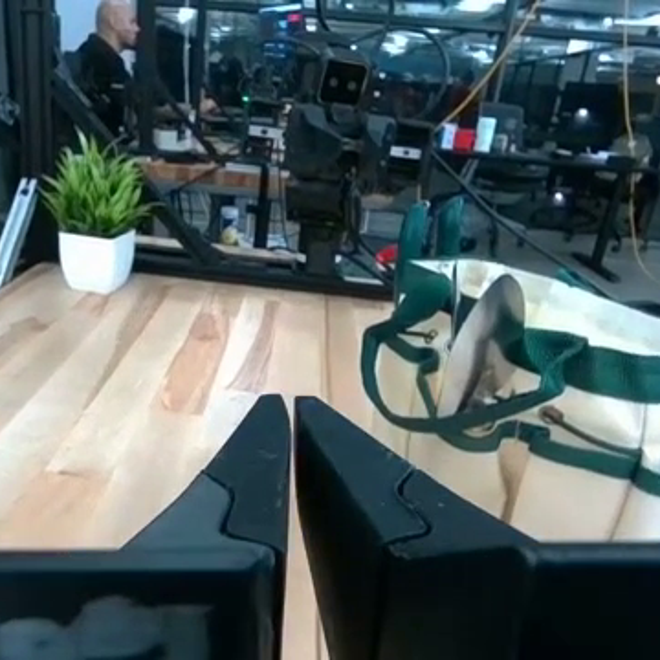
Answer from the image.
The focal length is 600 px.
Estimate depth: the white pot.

26.1 inches

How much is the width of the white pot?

3.1 inches

